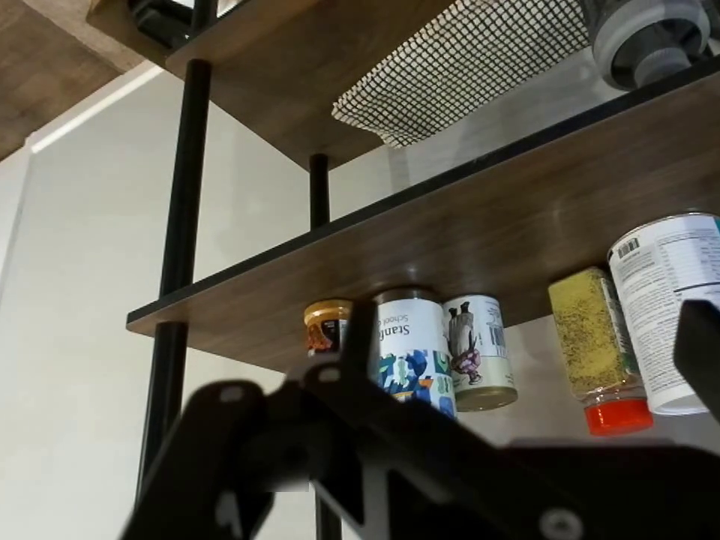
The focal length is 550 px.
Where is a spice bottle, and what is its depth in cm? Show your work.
Pixel: (592, 329)
Endpoints: (573, 273), (620, 434)
Apparent span = sqrt((620 - 573)^2 + (434 - 273)^2) = 168 px
Real span ≈ 14.9 cm
Depth = focal length * real span / apparent span = 550 * 14.9 / 168 = 48.8 cm
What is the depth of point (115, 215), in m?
1.365
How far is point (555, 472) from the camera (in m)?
0.087
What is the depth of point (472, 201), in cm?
39.9
